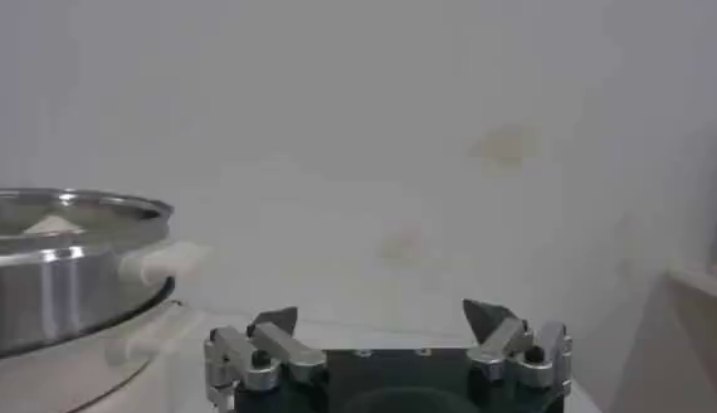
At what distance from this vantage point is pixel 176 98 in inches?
27.11

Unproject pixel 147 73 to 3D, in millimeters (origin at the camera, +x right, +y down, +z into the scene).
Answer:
(-353, -222, 690)

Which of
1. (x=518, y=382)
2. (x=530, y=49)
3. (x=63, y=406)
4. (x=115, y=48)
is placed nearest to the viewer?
(x=518, y=382)

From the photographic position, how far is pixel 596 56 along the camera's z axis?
2.028 ft

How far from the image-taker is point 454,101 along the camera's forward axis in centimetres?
63.9

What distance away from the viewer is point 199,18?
2.207 ft

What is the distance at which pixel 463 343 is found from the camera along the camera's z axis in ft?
2.14

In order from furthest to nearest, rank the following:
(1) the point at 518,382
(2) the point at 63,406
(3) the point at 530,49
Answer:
(3) the point at 530,49 → (2) the point at 63,406 → (1) the point at 518,382

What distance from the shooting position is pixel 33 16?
69.8 centimetres

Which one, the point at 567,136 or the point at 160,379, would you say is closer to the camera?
the point at 160,379

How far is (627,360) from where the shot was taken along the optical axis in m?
0.68

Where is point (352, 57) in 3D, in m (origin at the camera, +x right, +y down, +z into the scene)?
(-0.009, -0.232, 0.644)

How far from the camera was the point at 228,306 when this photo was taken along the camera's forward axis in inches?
27.61

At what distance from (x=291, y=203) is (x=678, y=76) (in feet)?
2.08

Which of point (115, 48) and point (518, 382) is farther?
point (115, 48)

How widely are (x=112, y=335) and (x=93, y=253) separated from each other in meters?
0.06

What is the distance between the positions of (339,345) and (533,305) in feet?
1.08

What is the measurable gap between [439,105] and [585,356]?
0.49m

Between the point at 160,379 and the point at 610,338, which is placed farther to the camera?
the point at 610,338

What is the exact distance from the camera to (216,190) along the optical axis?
2.274 feet

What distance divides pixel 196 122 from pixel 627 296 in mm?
768

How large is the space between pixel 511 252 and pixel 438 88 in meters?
0.29

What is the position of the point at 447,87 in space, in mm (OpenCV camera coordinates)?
(138, -184, 637)
